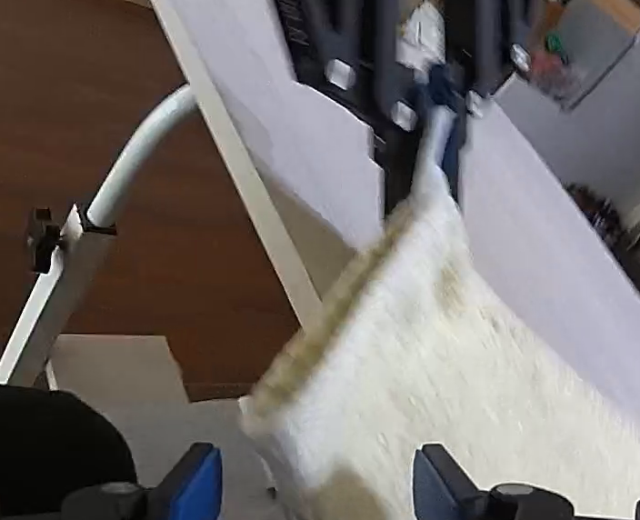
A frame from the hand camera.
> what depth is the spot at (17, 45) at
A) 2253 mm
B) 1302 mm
B) 1302 mm
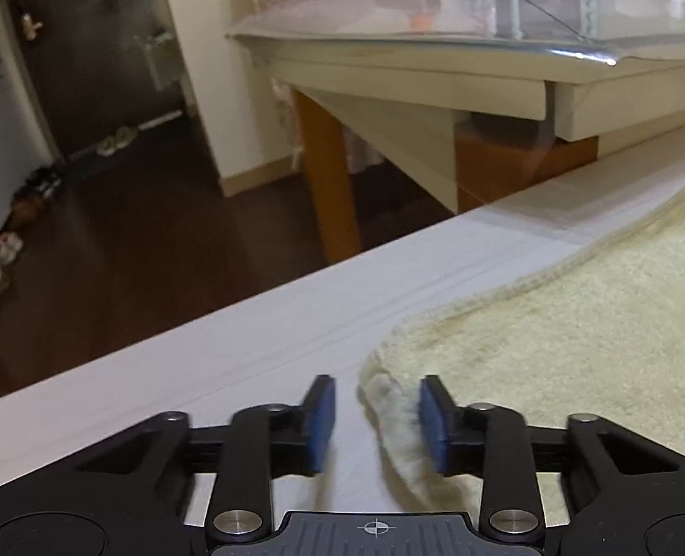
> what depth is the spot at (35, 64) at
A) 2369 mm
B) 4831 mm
A) 2369 mm
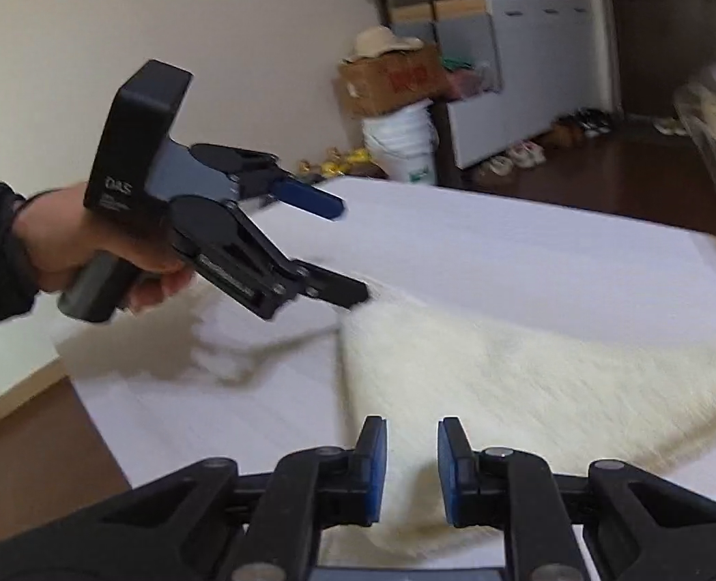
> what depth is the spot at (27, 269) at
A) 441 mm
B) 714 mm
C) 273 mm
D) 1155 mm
C) 273 mm
